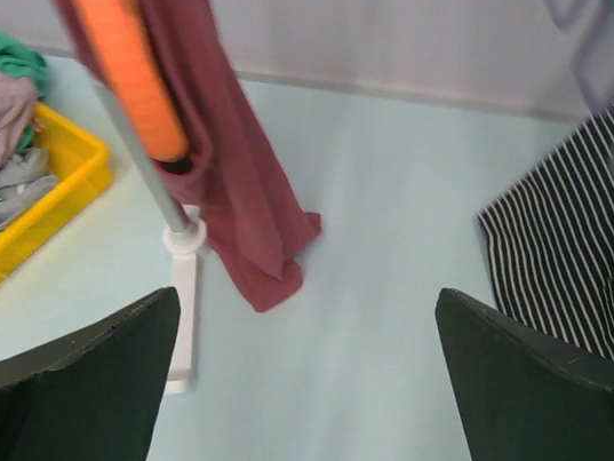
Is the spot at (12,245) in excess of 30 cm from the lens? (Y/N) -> Y
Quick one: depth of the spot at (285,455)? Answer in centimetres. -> around 42.5 cm
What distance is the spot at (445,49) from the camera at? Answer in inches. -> around 24.6 in
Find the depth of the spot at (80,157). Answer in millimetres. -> around 640 mm
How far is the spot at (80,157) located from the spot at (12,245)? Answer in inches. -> around 6.6 in
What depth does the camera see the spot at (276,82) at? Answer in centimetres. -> around 71.9 cm
